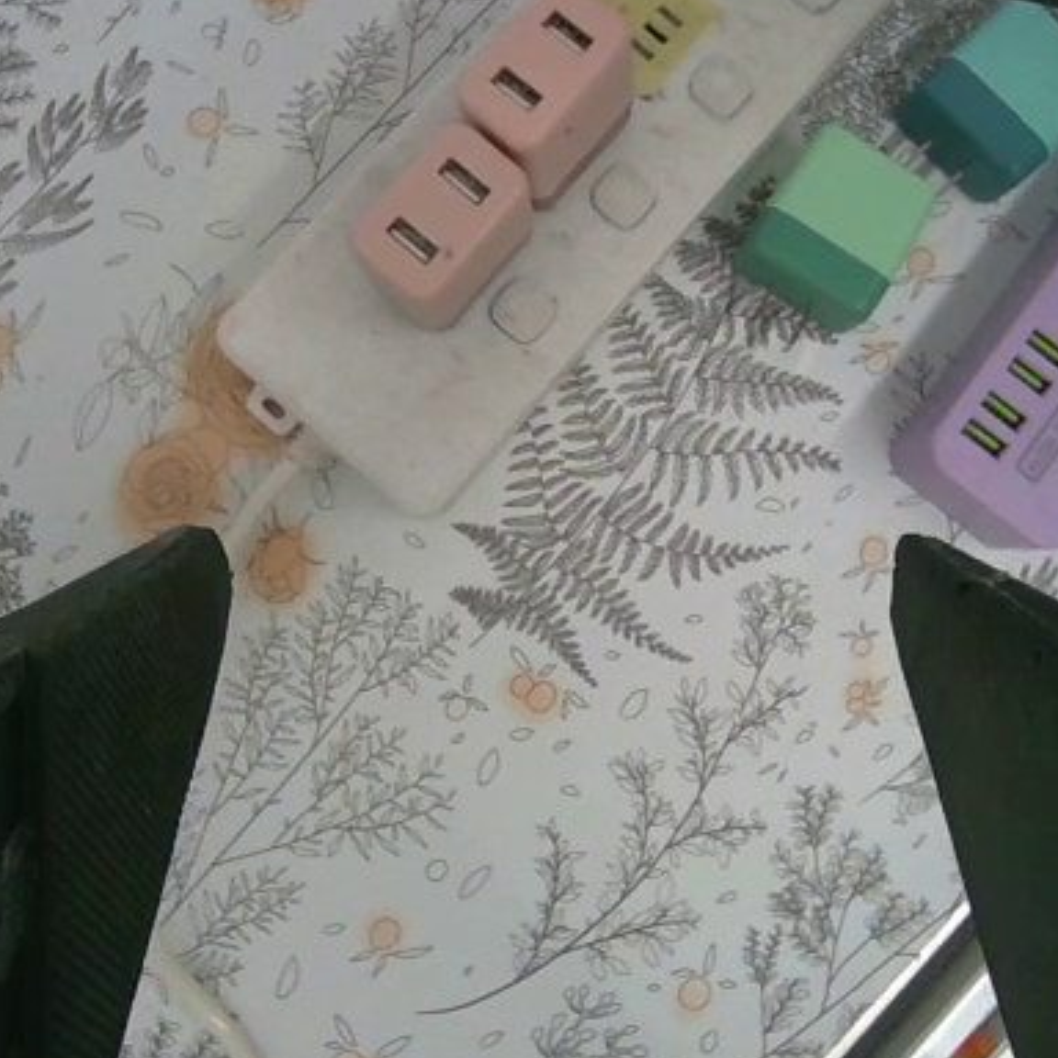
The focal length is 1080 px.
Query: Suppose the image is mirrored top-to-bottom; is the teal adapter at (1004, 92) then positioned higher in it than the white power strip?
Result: no
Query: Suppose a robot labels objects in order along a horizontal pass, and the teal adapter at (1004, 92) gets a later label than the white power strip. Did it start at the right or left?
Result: left
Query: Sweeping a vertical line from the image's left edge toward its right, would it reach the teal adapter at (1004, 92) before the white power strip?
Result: no
